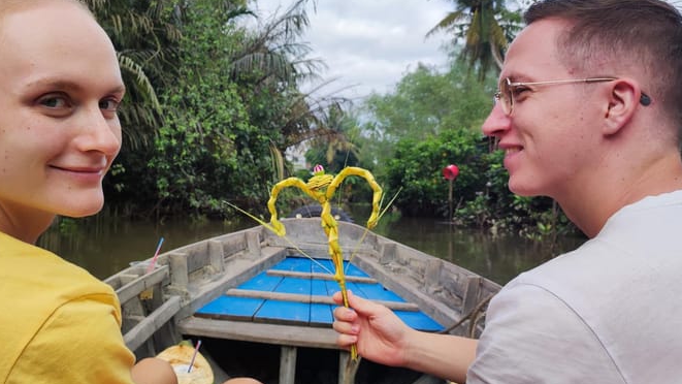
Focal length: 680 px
[request] What's the span of the man's eyeglasses along its longest direction?
A: 162 mm
B: 62 mm
C: 100 mm
[reply] A
[request] Range to the man's eyeglasses?
A: 96 mm
B: 367 mm
C: 716 mm
D: 188 mm
[reply] C
